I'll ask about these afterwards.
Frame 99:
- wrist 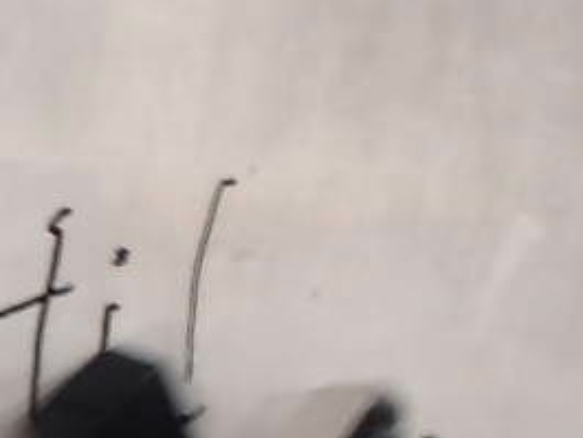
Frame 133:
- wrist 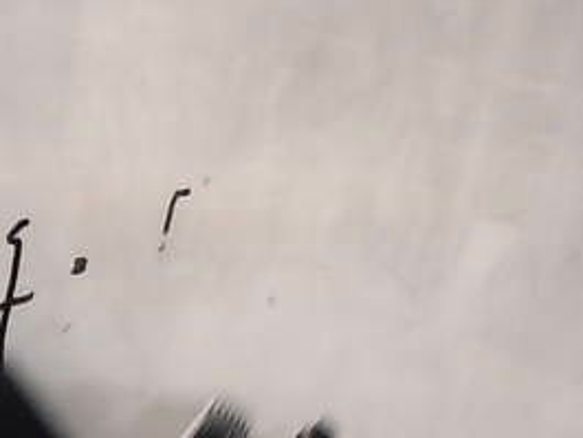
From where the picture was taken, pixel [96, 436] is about 16.0 in away.
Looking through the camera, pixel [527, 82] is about 20.7 in away.
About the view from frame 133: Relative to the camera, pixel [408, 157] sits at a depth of 19.0 in.
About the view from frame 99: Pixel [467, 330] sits 20.5 in from the camera.
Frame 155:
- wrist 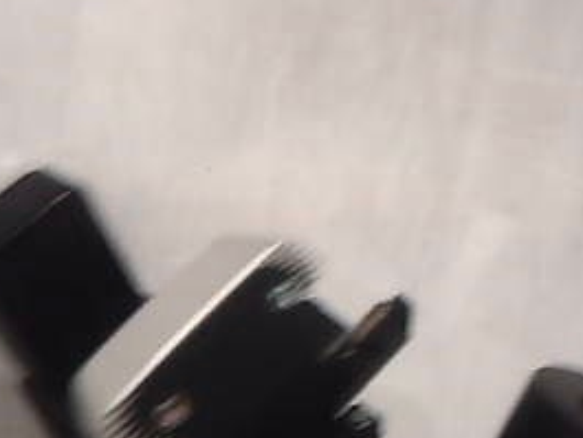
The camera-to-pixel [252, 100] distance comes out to 16.2 in.
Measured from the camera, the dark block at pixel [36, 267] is 13.3 in away.
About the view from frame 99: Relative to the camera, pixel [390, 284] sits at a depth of 18.6 in.
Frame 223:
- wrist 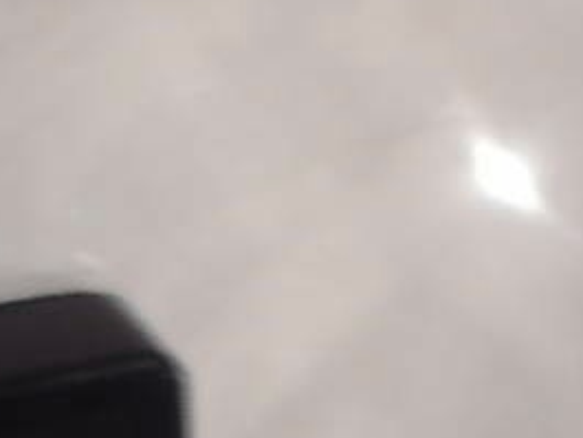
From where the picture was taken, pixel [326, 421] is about 6.7 in away.
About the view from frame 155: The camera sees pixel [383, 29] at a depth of 17.6 in.
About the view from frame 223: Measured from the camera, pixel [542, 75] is 6.8 in away.
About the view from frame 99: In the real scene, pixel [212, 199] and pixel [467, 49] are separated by 5.6 in, point to point.
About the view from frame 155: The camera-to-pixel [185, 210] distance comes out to 15.9 in.
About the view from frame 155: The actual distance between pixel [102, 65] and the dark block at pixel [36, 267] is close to 3.1 in.
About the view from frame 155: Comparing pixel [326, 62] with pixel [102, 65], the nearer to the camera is pixel [102, 65].
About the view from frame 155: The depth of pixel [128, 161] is 15.0 in.
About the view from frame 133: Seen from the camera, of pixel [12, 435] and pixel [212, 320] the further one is pixel [212, 320].
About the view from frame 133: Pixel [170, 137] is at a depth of 15.4 in.
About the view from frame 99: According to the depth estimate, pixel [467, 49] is 17.9 in from the camera.
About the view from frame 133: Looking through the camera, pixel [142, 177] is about 15.2 in away.
